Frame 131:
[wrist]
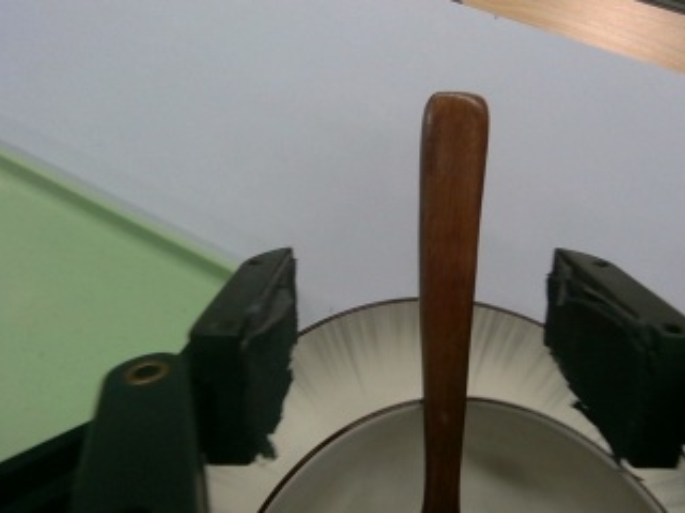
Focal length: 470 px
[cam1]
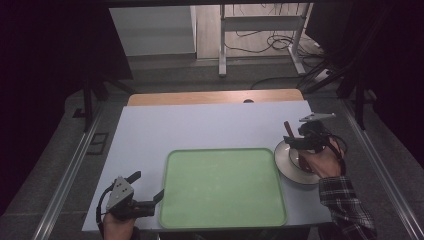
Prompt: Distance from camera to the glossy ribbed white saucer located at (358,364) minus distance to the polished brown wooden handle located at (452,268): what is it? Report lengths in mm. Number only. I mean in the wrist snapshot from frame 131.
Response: 103

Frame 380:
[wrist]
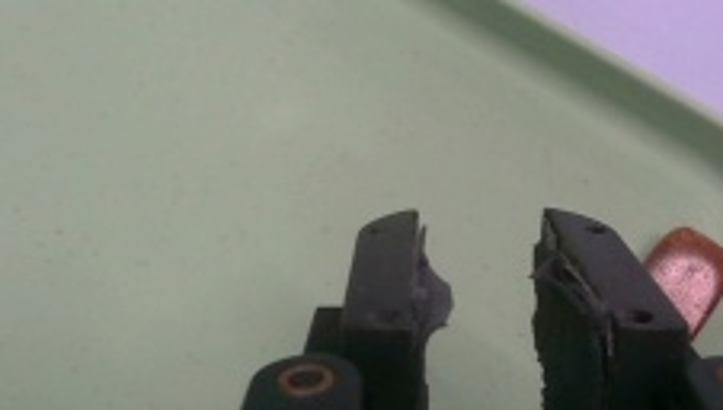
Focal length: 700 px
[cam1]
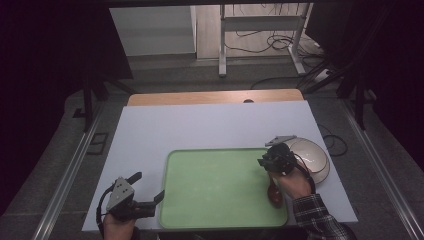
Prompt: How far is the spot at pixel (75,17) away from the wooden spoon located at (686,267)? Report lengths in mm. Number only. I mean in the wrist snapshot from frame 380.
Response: 159

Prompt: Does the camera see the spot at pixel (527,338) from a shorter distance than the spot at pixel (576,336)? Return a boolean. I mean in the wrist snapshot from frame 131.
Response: false

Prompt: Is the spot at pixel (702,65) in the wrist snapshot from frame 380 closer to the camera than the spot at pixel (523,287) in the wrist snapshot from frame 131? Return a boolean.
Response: true

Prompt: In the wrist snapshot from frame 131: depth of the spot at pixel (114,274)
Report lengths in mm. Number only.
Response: 219

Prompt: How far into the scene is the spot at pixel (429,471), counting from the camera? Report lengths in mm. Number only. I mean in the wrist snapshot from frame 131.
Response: 104

